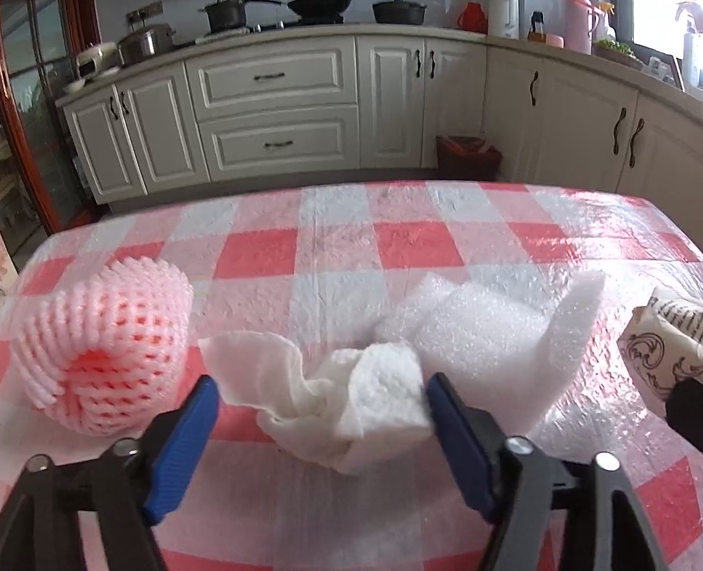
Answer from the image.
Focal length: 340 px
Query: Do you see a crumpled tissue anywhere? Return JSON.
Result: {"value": true}
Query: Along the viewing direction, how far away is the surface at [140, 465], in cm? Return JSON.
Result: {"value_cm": 6.2}
